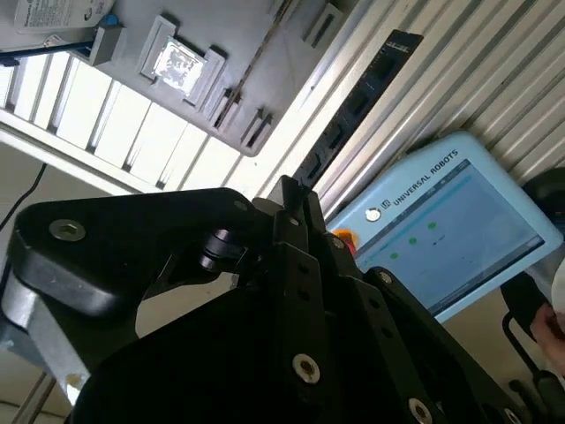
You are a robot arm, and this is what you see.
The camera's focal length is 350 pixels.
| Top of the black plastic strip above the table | 21.6 cm |
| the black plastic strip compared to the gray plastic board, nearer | the black plastic strip |
